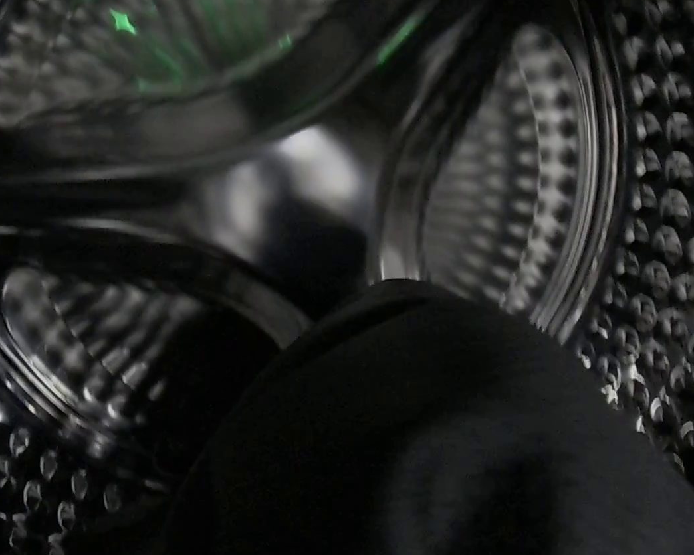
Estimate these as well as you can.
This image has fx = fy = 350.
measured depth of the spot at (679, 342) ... 17.2 centimeters.
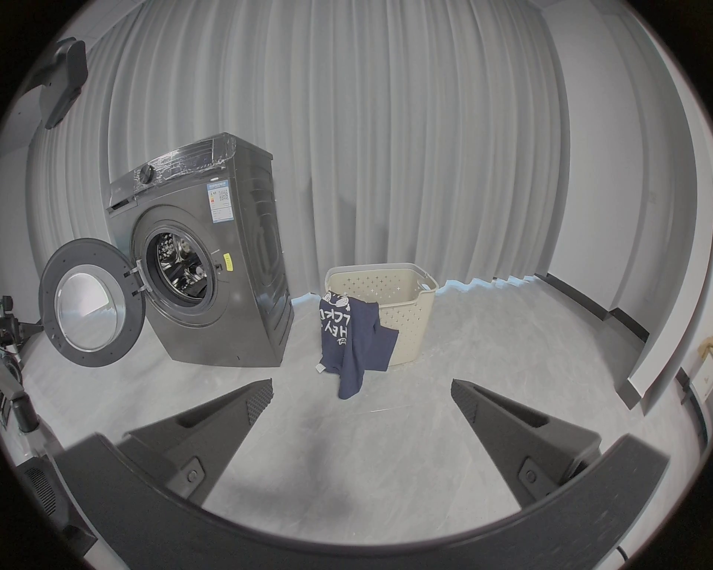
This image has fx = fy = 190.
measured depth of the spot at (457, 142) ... 85.9 centimeters.
